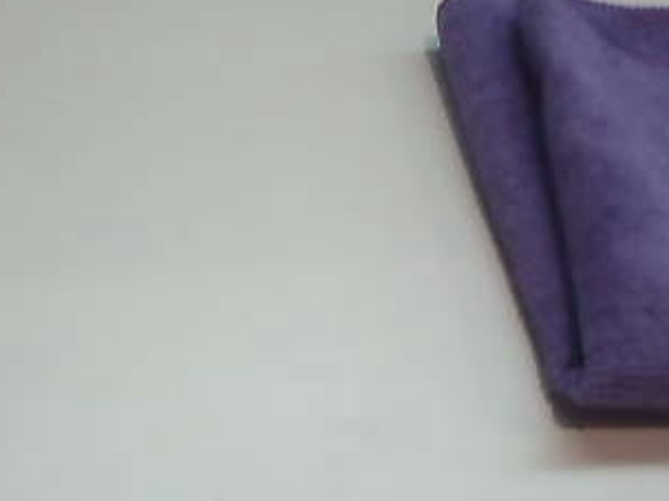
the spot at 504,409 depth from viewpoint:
23 cm
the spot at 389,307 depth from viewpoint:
25 cm
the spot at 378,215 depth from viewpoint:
27 cm
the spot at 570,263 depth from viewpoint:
25 cm
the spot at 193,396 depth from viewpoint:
22 cm
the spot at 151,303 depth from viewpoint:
23 cm
